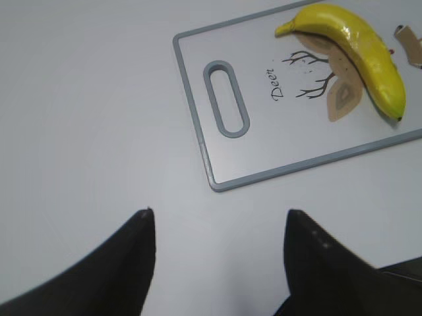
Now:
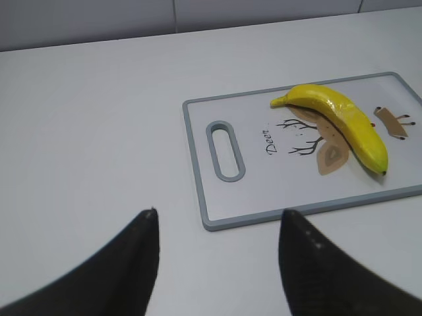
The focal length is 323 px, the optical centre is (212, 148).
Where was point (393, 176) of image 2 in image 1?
[408, 116]
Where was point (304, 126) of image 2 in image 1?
[314, 59]
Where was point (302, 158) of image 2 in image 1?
[311, 103]
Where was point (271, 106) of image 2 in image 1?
[276, 35]
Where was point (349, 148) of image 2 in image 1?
[363, 85]
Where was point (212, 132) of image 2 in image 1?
[210, 75]
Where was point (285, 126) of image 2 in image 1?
[292, 61]
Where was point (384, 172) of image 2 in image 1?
[399, 118]
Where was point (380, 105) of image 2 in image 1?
[402, 23]
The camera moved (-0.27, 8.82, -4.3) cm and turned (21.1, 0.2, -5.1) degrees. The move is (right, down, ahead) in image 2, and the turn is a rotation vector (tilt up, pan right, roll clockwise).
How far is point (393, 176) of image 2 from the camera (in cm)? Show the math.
Match in image 1: (408, 116)
Lens distortion: small
With the camera's turn undone = (408, 116) rotated by (-21.1, -0.2, 5.1) degrees = (411, 256)
Parallax in y = 256 - 176 = 80 px
Pixels from centre = 256 - 148 = 108 px
Depth = (focal length * move down - pixels from centre * move ahead) / parallax = (323 * 8.82 - 108 * (-4.3)) / 80 = (2848.86 - (-464.4)) / 80 = 3313.26 / 80 = 41.4 cm
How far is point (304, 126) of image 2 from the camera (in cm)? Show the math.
Match in image 1: (314, 59)
Lens distortion: small
With the camera's turn undone = (314, 59) rotated by (-21.1, -0.2, 5.1) degrees = (312, 189)
Parallax in y = 189 - 126 = 63 px
Pixels from centre = 189 - 148 = 41 px
Depth = (focal length * move down - pixels from centre * move ahead) / parallax = (323 * 8.82 - 41 * (-4.3)) / 63 = (2848.86 - (-176.3)) / 63 = 3025.16 / 63 = 48.0 cm
